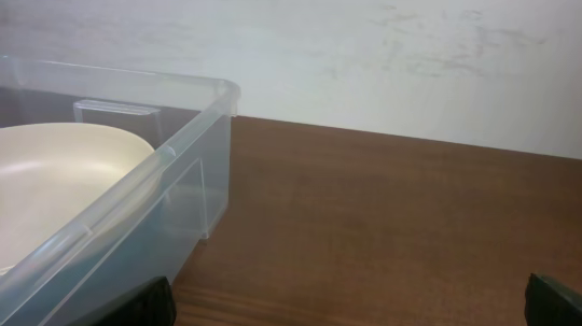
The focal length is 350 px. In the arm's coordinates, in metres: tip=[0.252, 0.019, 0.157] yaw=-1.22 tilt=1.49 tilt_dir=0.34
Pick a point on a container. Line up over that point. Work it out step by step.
Container: at (125, 243)
Where the gripper would land: below the image
Error right in the image ≈ -0.122 m
Error up in the image ≈ 0.091 m
Image right, in the arm's axes = (cos(yaw), sin(yaw)) = (cos(-1.22), sin(-1.22)) = (0.344, -0.939)
Image up, in the arm's axes = (-sin(yaw), cos(yaw)) = (0.939, 0.344)
Move = error right × image right + error up × image up = -0.122 × (0.344, -0.939) + 0.091 × (0.939, 0.344) = (0.043, 0.146) m
New position = tip + move = (0.252, 0.019) + (0.043, 0.146) = (0.295, 0.165) m
Length of the move = √(0.043² + 0.146²) = 0.152 m
Lined up to begin with (within 0.02 m)? 0.152 ≥ 0.02, so no
